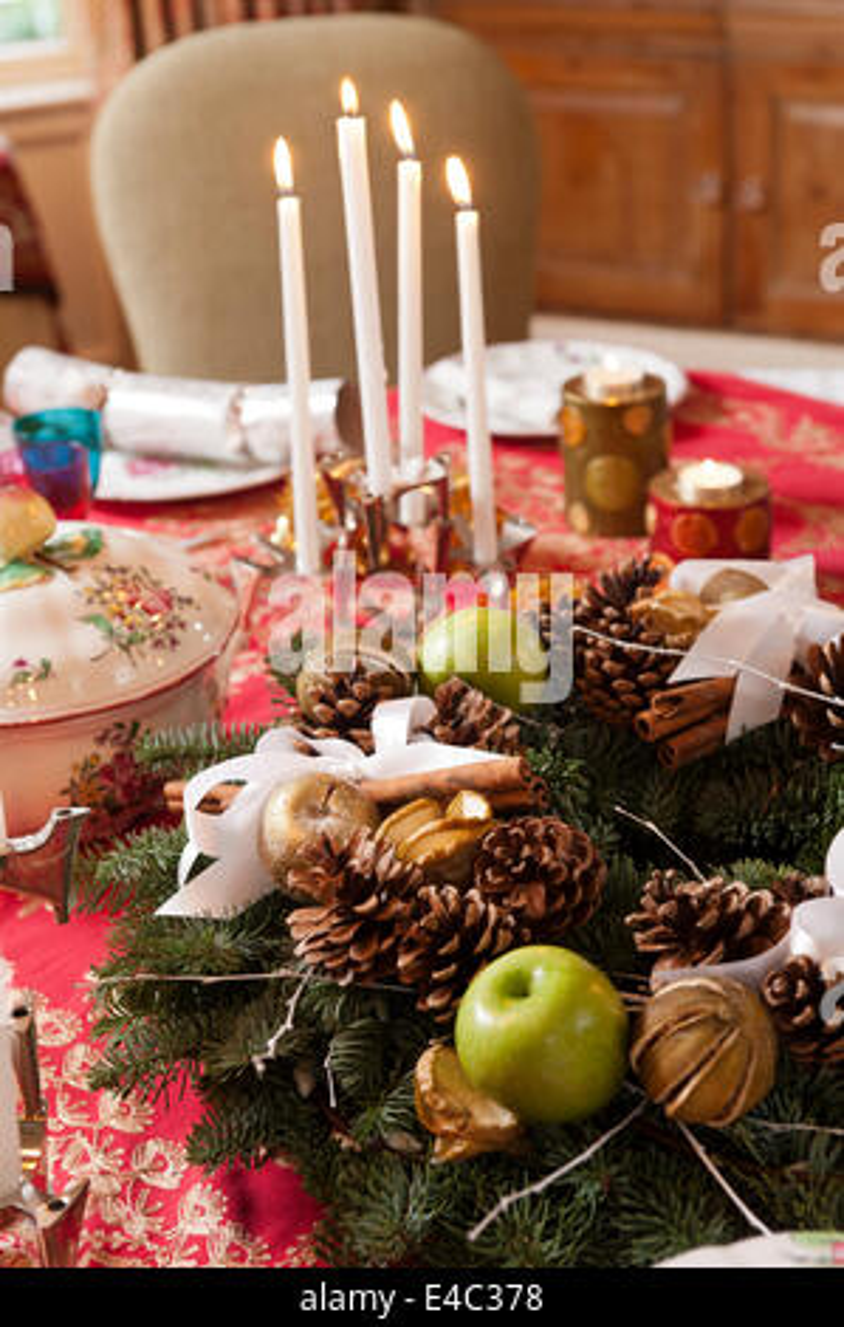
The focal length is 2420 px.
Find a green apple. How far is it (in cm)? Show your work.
Pixel: (543, 1034)
Edges: (492, 964), (599, 1108)
Span in the image = √((599 − 492)² + (1108 − 964)²) = 179 px
Physical span ≈ 7.4 cm
Depth = focal length × physical span / span in the image = 2420 × 7.4 / 179 = 100.0 cm
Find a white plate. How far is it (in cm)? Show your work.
Pixel: (534, 382)
Edges: (424, 399), (676, 365)
Span in the image = √((676 − 424)² + (399 − 365)²) = 254 px
Physical span ≈ 19.2 cm
Depth = focal length × physical span / span in the image = 2420 × 19.2 / 254 = 182.9 cm
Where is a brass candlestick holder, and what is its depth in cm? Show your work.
Pixel: (390, 526)
Edges: (280, 518), (534, 532)
Span in the image = √((534 − 280)² + (532 − 518)²) = 254 px
Physical span ≈ 15.2 cm
Depth = focal length × physical span / span in the image = 2420 × 15.2 / 254 = 144.8 cm
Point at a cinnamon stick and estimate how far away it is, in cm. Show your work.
Pixel: (416, 786)
Edges: (165, 797), (543, 783)
Span in the image = √((543 − 165)² + (797 − 783)²) = 378 px
Physical span ≈ 17.6 cm
Depth = focal length × physical span / span in the image = 2420 × 17.6 / 378 = 112.7 cm
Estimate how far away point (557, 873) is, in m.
1.066
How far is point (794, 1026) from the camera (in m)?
1.008
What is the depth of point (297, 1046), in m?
1.063
